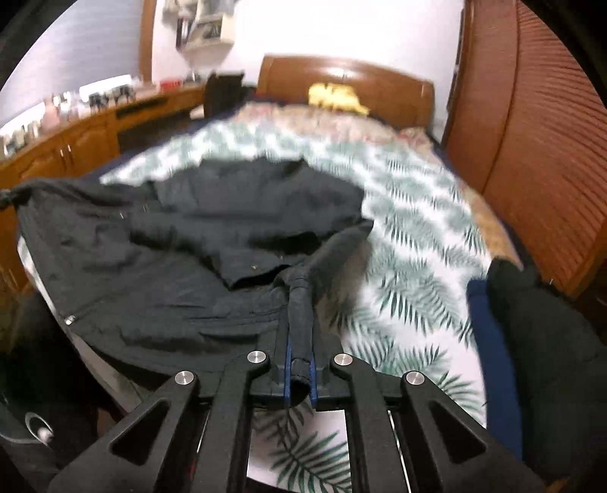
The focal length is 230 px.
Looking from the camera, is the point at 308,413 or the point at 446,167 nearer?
the point at 308,413

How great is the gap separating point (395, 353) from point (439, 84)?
213.9 centimetres

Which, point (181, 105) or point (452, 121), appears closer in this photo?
point (452, 121)

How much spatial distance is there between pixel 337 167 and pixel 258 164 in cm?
25.7

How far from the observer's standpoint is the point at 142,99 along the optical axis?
107.2cm

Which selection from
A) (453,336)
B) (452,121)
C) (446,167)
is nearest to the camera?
(453,336)

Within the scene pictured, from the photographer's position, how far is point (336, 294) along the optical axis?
34.1 cm

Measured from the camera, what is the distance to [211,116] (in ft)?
4.260

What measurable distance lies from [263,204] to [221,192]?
0.115 metres

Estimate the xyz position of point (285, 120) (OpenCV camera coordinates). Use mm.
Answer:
(-70, -857, 1351)

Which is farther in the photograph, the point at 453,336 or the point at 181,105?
the point at 181,105

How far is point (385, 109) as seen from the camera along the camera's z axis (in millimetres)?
1499

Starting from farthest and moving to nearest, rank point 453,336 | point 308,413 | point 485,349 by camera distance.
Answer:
point 453,336
point 485,349
point 308,413

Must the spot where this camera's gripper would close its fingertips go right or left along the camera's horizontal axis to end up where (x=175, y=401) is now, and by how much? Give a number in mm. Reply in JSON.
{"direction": "left", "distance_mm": 38}

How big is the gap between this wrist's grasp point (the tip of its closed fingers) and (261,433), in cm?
14.8

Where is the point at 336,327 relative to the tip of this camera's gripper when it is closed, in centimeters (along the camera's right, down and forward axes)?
(5.2, 6.4, 16.6)

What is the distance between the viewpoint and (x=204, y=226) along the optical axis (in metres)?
0.384

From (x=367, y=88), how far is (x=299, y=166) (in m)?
1.451

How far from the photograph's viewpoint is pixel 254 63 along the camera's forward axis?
1612 millimetres

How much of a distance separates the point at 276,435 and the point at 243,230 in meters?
0.307

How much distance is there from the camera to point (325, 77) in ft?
4.923

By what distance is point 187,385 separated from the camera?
2.37 inches

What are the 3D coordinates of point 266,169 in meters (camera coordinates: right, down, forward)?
(-0.084, -0.230, 0.622)

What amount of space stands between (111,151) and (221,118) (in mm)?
747

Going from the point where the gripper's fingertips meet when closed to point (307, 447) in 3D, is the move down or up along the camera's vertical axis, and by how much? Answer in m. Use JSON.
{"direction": "down", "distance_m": 0.147}

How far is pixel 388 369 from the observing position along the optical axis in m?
0.242

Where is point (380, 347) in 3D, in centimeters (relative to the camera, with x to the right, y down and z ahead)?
(10.7, 12.4, 26.7)
